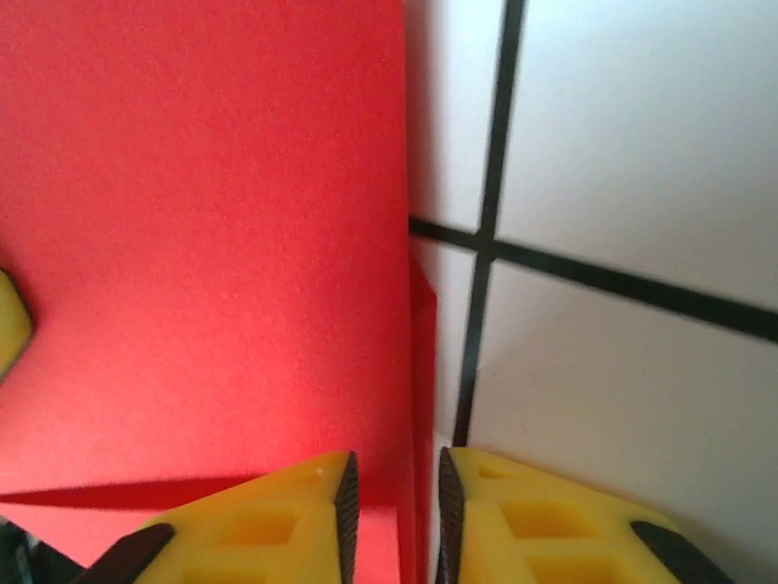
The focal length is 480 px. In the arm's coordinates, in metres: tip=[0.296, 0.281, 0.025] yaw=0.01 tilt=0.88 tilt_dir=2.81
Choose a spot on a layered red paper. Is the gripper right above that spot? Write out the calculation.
Layered red paper: at (203, 207)
Spot straight below the gripper: (418, 464)
Gap right in the image: about -0.031 m
Gap up in the image: about 0.051 m
Image right, in the arm's axes = (cos(yaw), sin(yaw)) = (cos(0.01), sin(0.01)) = (1.000, 0.010)
Image up, in the arm's axes = (-sin(yaw), cos(yaw)) = (-0.010, 1.000)
Move = gap right * image right + gap up * image up = -0.031 * (1.000, 0.010) + 0.051 * (-0.010, 1.000) = (-0.032, 0.051) m
Goal = tip + move = (0.296, 0.281) + (-0.032, 0.051) = (0.264, 0.332) m
Length of the move = sqrt((-0.032)^2 + 0.051^2) = 0.060 m
Lined up (within 0.02 m)? 0.060 >= 0.02, so no
